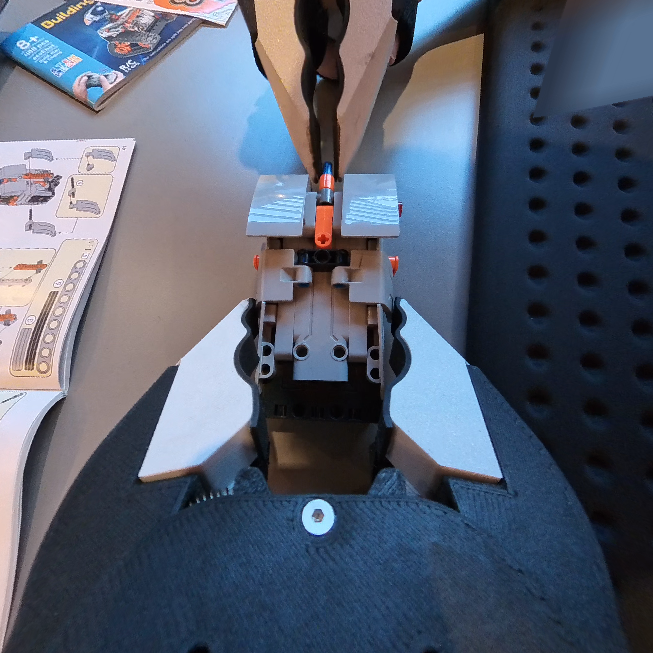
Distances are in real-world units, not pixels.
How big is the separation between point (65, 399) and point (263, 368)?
128mm

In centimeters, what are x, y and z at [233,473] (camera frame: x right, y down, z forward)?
(-2.3, 3.7, 6.9)

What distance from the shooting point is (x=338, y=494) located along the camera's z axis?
0.449 feet

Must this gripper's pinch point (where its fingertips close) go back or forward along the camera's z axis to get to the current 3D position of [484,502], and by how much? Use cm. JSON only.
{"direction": "back", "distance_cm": 9.7}

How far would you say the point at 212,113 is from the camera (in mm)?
210

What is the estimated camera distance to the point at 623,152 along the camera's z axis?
16.0 cm

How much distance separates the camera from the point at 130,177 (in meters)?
0.197

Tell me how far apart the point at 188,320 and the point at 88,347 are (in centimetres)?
6.1

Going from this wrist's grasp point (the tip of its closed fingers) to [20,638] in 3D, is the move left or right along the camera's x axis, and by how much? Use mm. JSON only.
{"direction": "left", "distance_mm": 45}

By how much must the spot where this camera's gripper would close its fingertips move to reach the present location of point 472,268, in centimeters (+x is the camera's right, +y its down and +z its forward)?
(8.7, -2.0, 1.0)

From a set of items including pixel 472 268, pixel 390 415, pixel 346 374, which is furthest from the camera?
pixel 472 268

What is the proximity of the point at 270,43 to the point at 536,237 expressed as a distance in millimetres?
163

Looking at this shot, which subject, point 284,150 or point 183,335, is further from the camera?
point 284,150

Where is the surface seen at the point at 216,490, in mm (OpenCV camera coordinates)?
(-27, 40, 67)

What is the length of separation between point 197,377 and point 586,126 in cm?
25.4

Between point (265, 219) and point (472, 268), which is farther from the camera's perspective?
point (472, 268)

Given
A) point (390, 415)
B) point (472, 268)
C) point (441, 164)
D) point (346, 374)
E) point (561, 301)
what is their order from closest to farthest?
point (390, 415) → point (346, 374) → point (561, 301) → point (472, 268) → point (441, 164)

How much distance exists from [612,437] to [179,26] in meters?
0.413

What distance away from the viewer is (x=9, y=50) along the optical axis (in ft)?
0.755

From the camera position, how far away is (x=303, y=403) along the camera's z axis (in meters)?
0.119

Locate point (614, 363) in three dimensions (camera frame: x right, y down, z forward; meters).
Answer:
(0.135, 0.017, 0.128)

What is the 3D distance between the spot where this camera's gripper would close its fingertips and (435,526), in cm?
11.7

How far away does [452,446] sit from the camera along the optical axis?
0.066 m

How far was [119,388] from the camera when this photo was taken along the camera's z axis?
0.513 feet

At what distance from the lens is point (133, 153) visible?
7.99 inches

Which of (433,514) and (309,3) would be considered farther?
(309,3)

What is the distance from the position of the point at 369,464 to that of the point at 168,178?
22.9 centimetres
